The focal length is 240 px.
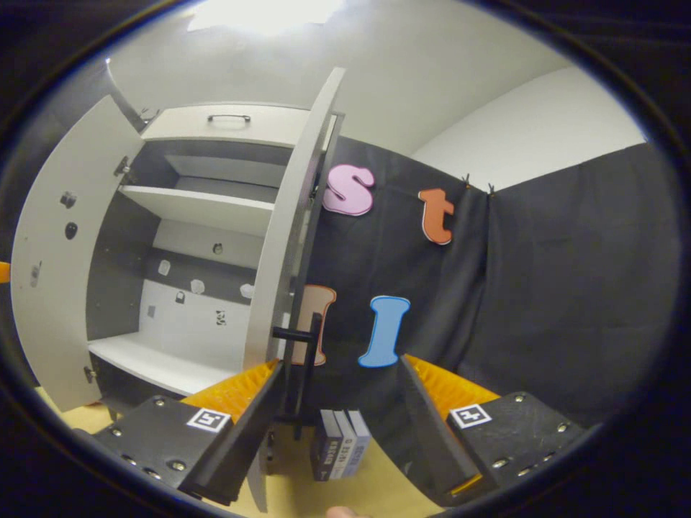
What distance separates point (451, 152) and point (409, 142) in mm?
599

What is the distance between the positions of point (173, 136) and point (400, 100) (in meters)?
1.609

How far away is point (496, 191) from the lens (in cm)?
93.3

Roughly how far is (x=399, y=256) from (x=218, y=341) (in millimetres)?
746

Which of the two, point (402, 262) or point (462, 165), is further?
point (462, 165)

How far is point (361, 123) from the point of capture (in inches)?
66.11

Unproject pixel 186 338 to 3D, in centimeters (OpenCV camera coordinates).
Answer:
(-53.3, 30.2, 60.3)

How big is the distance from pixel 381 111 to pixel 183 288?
6.163ft

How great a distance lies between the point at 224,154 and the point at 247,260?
376mm

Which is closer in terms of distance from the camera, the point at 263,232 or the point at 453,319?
the point at 263,232

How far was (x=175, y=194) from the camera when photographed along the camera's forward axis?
403 millimetres

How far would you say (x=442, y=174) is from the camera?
96.6 centimetres

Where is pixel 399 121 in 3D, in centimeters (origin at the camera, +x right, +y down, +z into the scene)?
(45.5, -129.5, 158.1)

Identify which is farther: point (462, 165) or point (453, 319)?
point (462, 165)

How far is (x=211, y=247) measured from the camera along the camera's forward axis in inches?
26.03

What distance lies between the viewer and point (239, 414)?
7.0cm

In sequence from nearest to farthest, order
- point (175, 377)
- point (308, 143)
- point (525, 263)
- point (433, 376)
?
point (433, 376), point (308, 143), point (175, 377), point (525, 263)

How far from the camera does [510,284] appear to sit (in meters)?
0.785

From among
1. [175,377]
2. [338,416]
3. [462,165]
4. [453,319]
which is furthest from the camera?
[462,165]

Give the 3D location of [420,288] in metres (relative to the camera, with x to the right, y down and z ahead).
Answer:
(0.307, 0.137, 0.900)

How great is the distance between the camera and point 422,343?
890mm

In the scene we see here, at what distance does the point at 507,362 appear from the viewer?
679 millimetres

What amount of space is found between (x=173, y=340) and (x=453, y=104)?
2.201m
